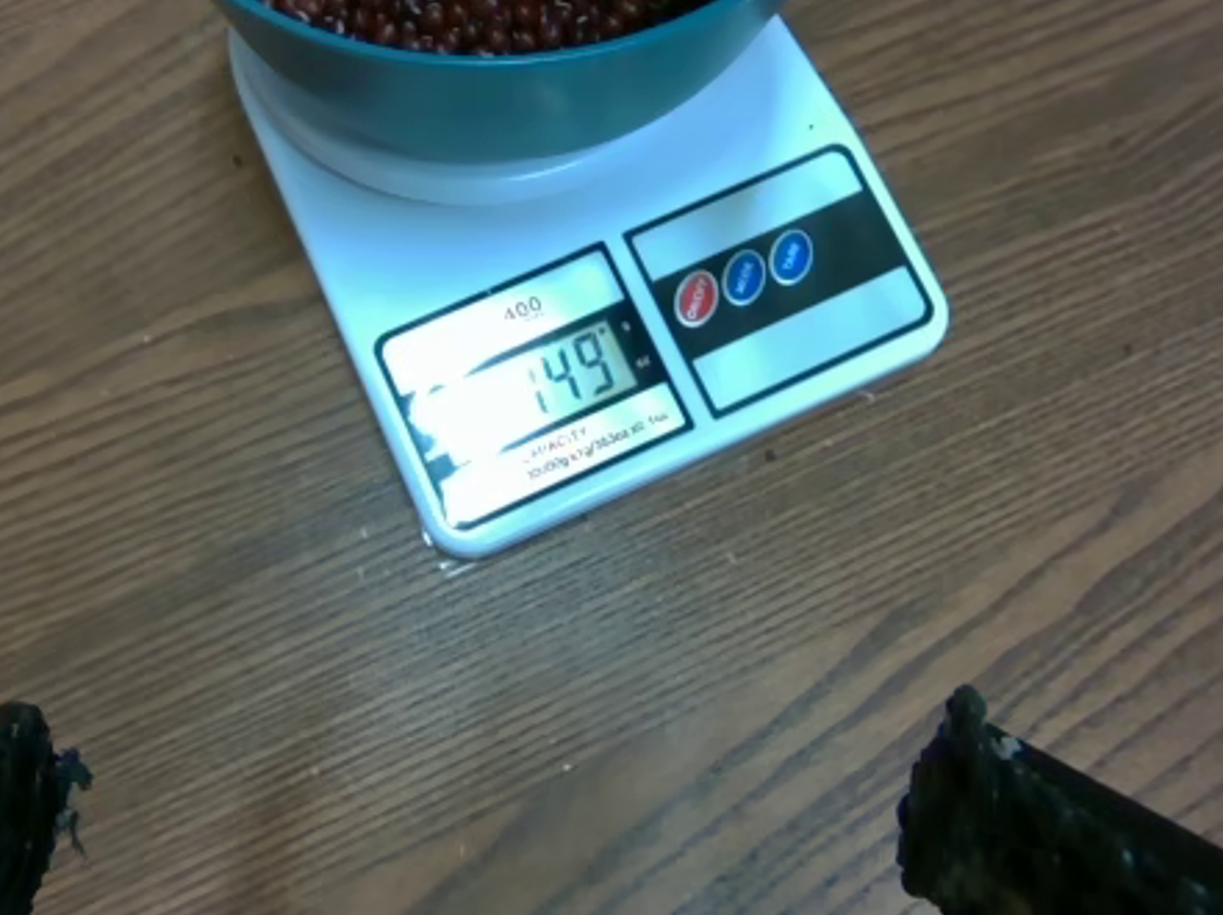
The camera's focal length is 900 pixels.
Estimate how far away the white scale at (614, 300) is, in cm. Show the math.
Actual span ≈ 14.9 cm
Edge pixels: (334, 308), (828, 94)
Apparent span = √((828 - 334)² + (308 - 94)²) = 538 px
Distance = focal length × actual span / apparent span = 900 × 14.9 / 538 = 24.9 cm
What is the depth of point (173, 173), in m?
0.276
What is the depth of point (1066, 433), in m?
0.245
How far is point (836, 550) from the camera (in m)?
0.238
